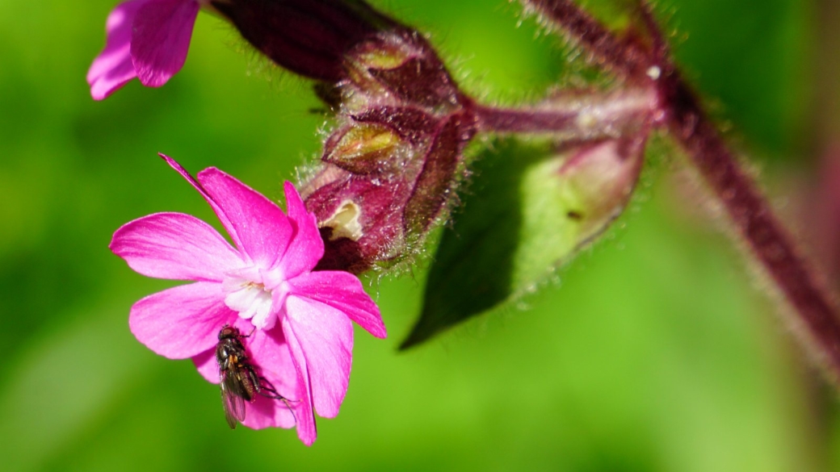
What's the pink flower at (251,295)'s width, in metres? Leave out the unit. 0.019
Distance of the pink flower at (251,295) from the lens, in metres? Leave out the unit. 0.089
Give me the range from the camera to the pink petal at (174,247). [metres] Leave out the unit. 0.089
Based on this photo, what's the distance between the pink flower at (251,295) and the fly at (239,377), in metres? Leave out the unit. 0.006
